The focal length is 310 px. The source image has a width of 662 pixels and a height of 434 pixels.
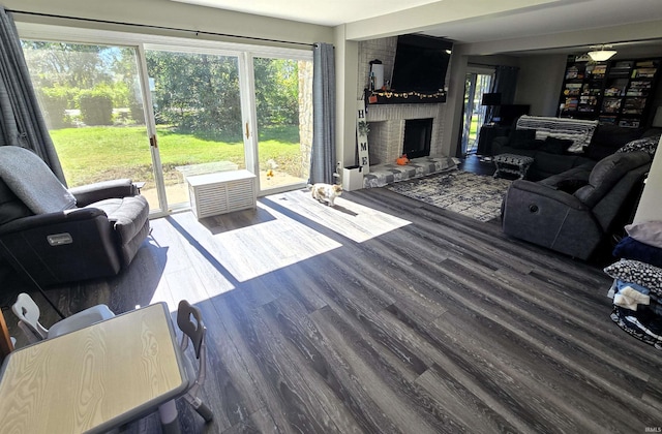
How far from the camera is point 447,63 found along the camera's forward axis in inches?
227

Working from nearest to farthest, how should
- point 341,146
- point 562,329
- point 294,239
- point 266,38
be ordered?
1. point 562,329
2. point 294,239
3. point 266,38
4. point 341,146

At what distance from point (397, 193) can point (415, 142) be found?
190cm

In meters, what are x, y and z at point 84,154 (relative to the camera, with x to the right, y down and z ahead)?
(-2.56, -0.65, 3.25)

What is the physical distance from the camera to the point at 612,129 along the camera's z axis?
514cm

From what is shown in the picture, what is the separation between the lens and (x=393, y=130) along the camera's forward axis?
221 inches

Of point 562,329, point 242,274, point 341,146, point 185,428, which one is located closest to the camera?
point 185,428

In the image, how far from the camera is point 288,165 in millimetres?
4910

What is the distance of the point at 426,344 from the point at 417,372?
0.24 meters

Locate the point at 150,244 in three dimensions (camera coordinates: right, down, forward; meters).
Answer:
(-1.83, 0.28, 3.16)

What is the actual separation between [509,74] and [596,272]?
692cm

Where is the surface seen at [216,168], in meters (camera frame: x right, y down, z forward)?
(-1.53, -0.65, 4.20)

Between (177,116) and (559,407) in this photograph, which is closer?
(559,407)

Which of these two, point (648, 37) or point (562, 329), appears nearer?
point (562, 329)

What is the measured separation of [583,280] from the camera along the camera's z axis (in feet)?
8.64

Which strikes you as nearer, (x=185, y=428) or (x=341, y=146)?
(x=185, y=428)

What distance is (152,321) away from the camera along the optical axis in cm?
122

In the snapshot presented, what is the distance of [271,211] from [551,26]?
4.73 m

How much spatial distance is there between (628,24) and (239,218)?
19.3 feet

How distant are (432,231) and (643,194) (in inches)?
67.8

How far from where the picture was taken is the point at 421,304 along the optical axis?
2324 millimetres

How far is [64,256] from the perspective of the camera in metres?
2.36

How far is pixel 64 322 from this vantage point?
153 cm
